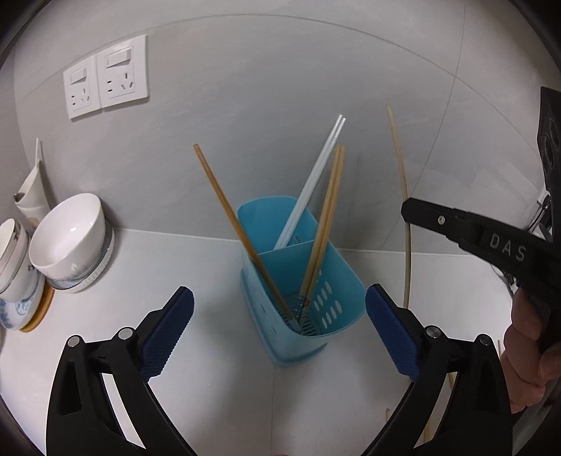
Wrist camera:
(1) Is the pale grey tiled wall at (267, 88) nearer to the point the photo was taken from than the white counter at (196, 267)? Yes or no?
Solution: yes
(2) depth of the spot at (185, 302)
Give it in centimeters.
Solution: 10cm
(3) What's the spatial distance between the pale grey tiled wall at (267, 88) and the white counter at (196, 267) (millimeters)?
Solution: 268mm
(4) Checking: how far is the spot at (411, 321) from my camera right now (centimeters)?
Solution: 7cm
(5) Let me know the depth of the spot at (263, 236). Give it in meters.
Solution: 0.26m
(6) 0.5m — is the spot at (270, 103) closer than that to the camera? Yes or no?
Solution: yes
